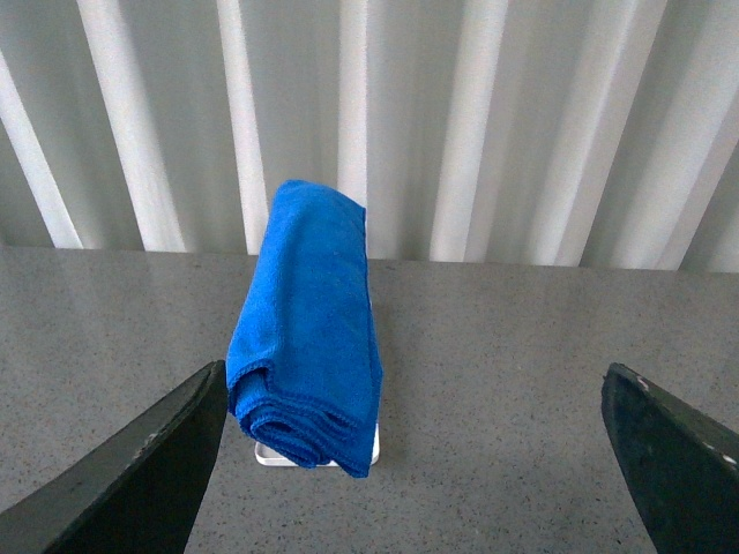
- How far does the spot at x=211, y=427 lie from the point of view of this shot? [inches] No need to be exact. Format: JSON
- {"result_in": 4}
- How far does the spot at x=613, y=270 lie from the point of view of this shot? [inches] No need to be exact. Format: JSON
- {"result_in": 28}
- How far does the spot at x=244, y=249 lie from the point of view of this shot? [inches] No need to be exact. Format: JSON
- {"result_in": 29}
- How far does the spot at x=450, y=120 lie from the point of view of this shot? [inches] No need to be exact. Format: JSON
- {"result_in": 24}
- How far does the spot at x=27, y=286 lie from the point of view of this shot? [inches] No need to be exact. Format: JSON
- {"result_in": 25}
- How far does the spot at x=678, y=383 lie from the point of view of this shot? [inches] No need to be exact. Format: JSON
- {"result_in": 20}
